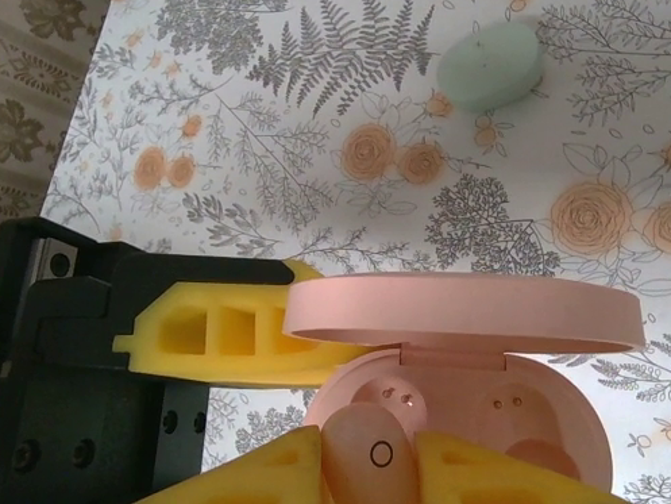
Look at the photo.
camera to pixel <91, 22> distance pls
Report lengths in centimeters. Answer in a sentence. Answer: The camera sees pixel <91, 22> at a depth of 61.2 cm.
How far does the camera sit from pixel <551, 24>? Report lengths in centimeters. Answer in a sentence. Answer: Pixel <551, 24> lies at roughly 30.1 cm from the camera.
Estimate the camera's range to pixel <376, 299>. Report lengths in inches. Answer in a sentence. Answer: In camera coordinates, pixel <376, 299> has a depth of 2.9 in.
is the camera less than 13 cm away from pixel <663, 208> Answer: Nope
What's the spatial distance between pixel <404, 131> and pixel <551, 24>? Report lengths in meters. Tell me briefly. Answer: Straight-line distance, pixel <404, 131> to pixel <551, 24>: 0.106 m.
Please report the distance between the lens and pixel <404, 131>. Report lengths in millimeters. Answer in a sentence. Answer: Relative to the camera, pixel <404, 131> sits at a depth of 341 mm.
